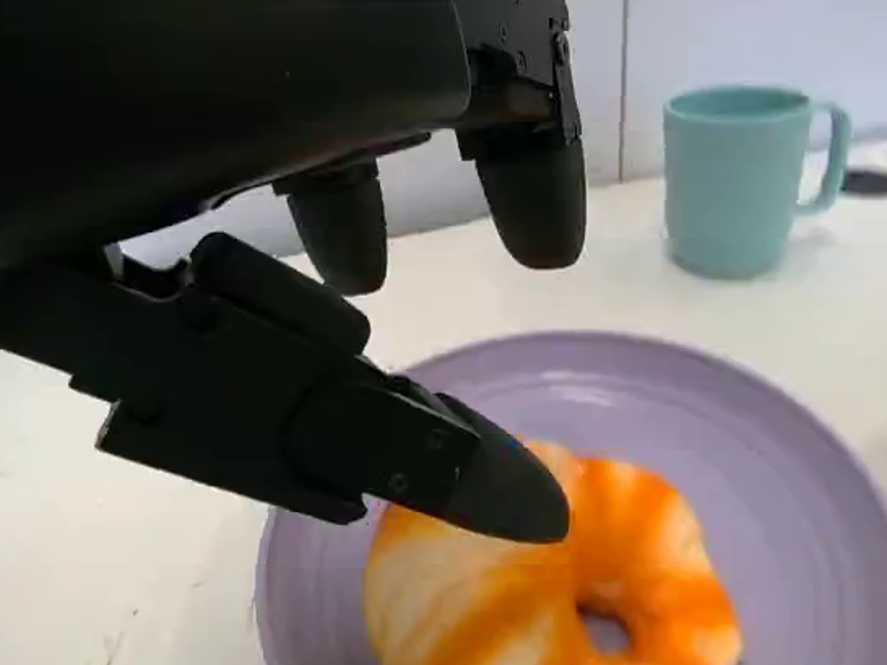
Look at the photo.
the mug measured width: 10.2 cm
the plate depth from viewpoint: 20.7 cm
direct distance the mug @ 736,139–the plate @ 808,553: 20.3 cm
